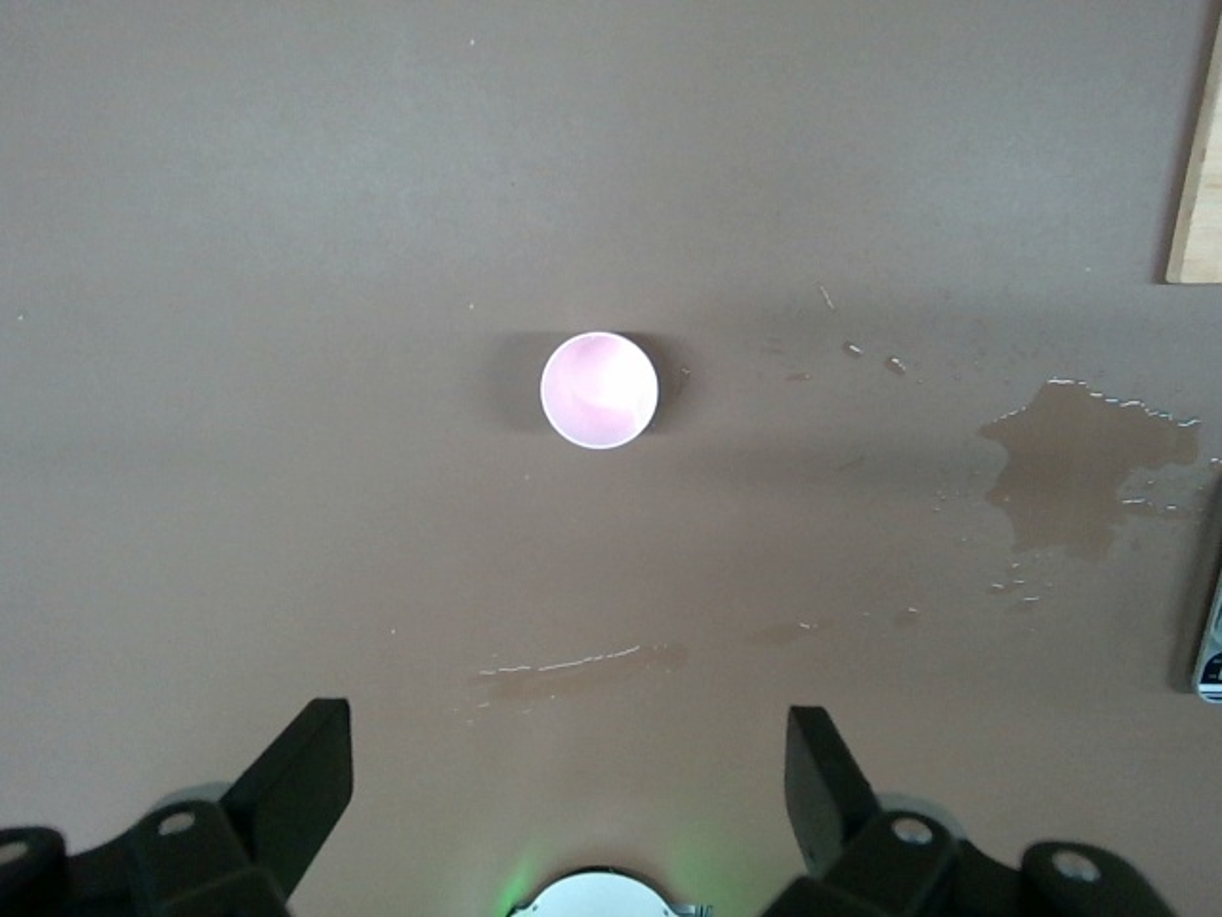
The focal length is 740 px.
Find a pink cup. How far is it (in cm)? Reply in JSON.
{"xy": [600, 381], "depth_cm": 55.8}
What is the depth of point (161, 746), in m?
0.674
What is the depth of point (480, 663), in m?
0.641
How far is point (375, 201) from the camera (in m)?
0.529
